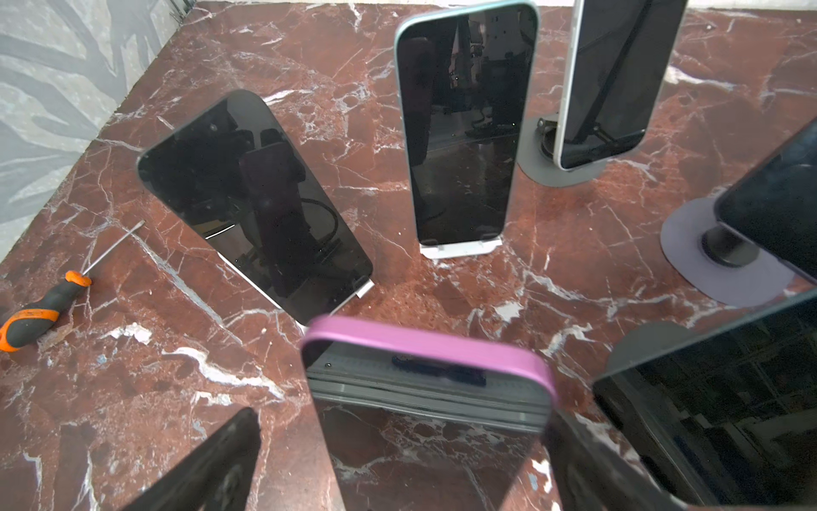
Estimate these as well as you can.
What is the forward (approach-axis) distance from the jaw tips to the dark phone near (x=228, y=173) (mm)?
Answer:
The dark phone near (x=228, y=173): 96 millimetres.
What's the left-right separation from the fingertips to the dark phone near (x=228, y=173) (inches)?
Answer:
Estimate: 3.7 inches left.
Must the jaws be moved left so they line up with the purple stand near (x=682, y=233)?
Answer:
No.
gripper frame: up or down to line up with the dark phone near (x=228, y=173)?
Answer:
Move the gripper up.
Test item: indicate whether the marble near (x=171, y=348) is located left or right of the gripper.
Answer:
Confirmed: left.
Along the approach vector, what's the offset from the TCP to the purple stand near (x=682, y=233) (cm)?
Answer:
I'd say 15.7 centimetres.
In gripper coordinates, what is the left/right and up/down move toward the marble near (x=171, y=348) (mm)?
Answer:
Move the gripper 207 millimetres left and 96 millimetres down.
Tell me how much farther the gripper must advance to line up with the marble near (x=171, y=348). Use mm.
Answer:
The marble near (x=171, y=348) is 134 millimetres ahead.
